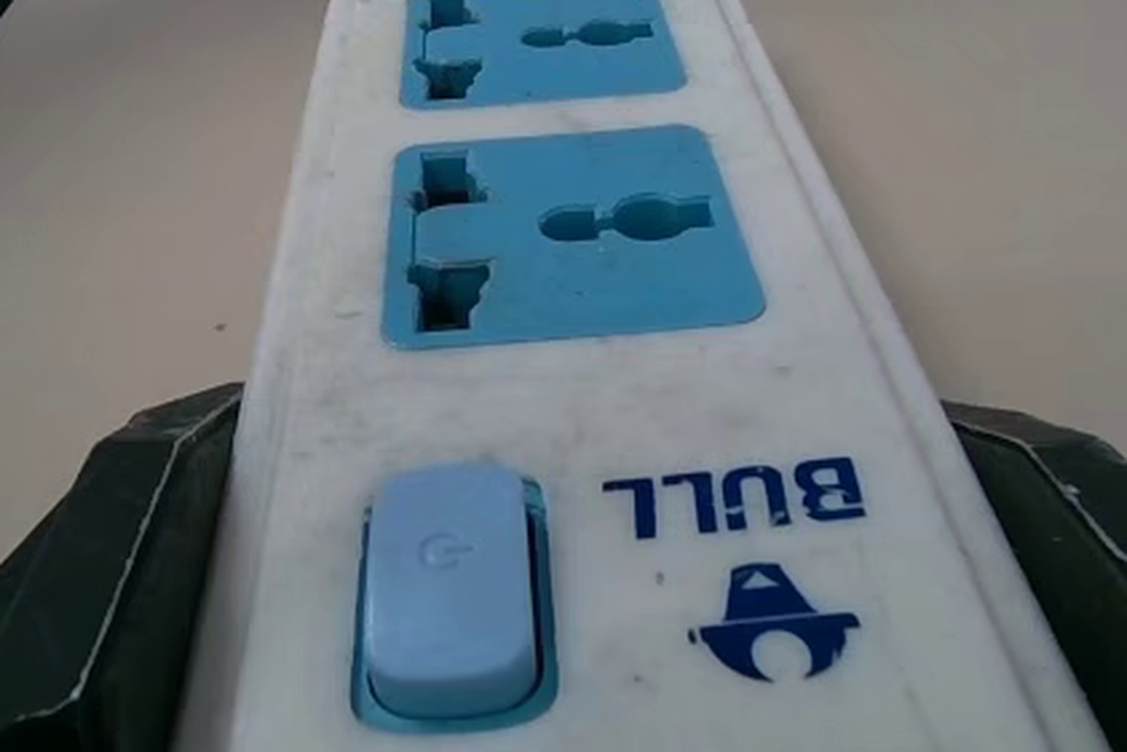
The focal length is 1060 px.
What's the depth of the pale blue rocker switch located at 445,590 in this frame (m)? Approx. 0.066 m.
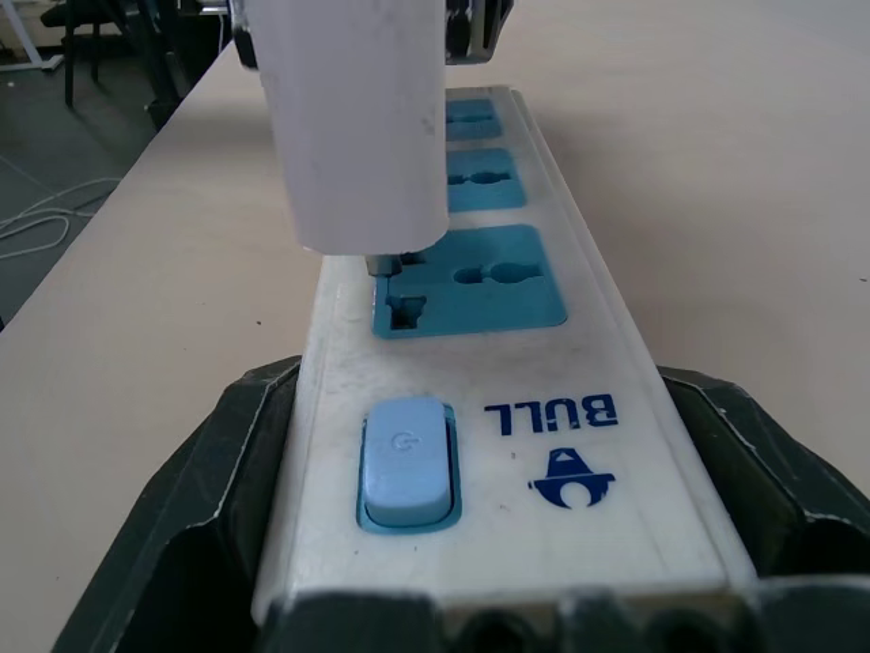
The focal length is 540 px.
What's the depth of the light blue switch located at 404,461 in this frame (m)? Approx. 0.066 m.
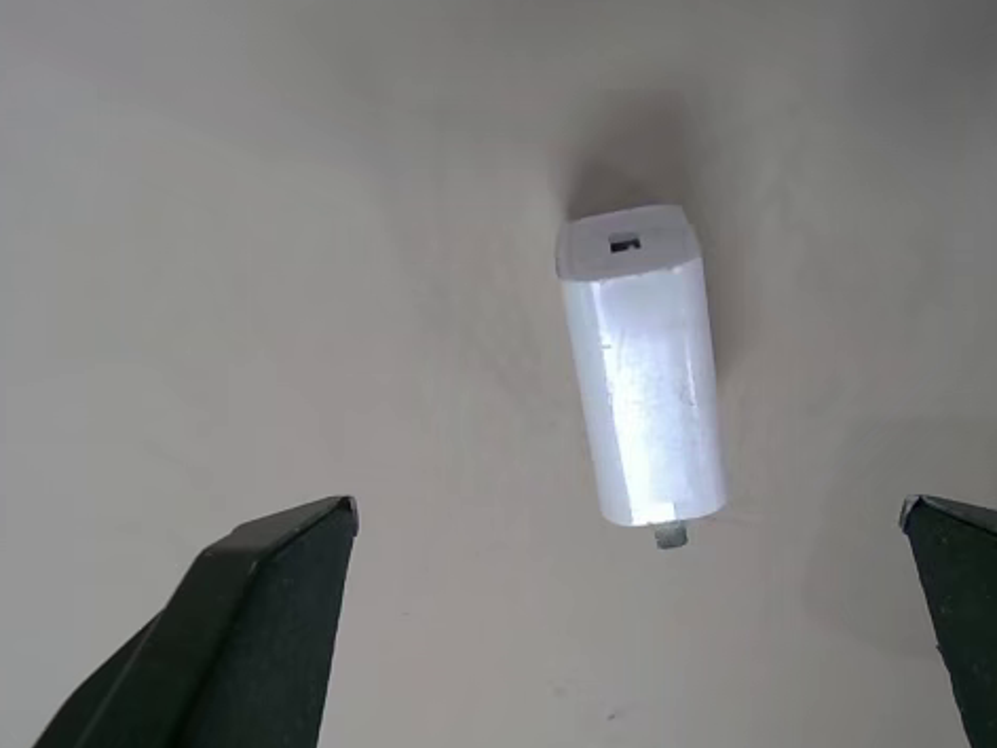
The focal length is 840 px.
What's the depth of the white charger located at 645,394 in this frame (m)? Approx. 0.134 m.
